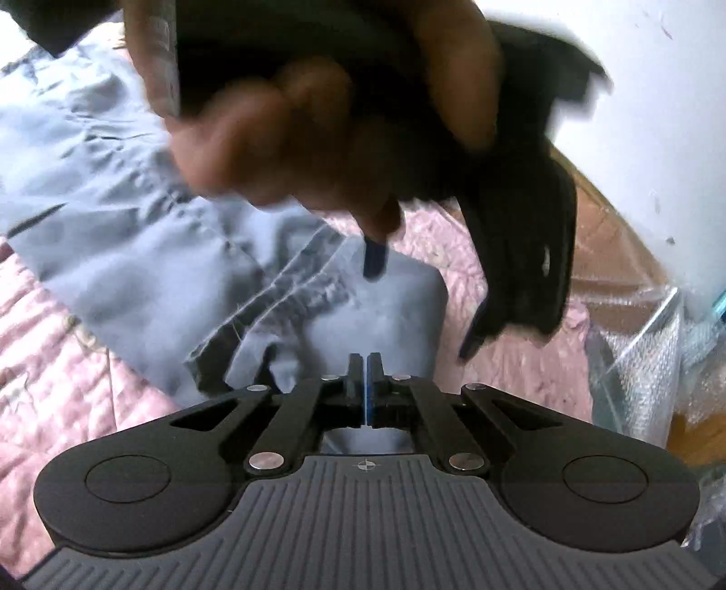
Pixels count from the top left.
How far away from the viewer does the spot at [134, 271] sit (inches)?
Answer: 8.5
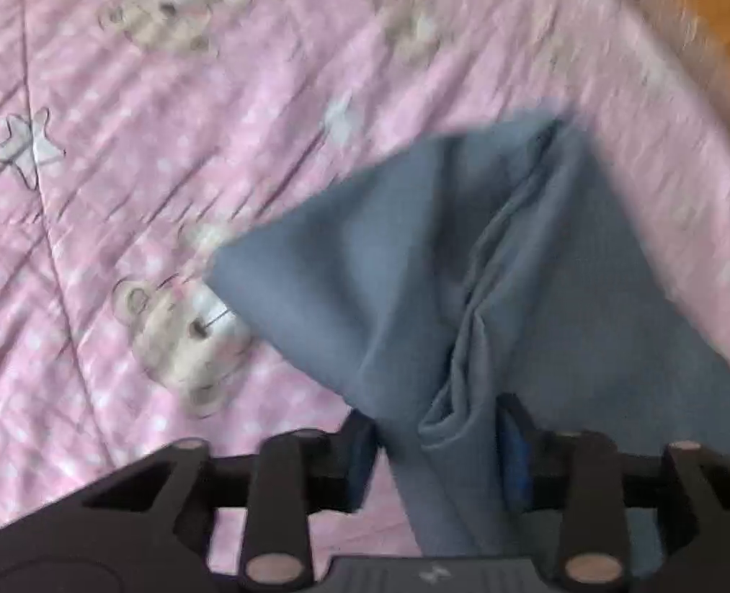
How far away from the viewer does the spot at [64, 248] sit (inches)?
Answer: 6.3
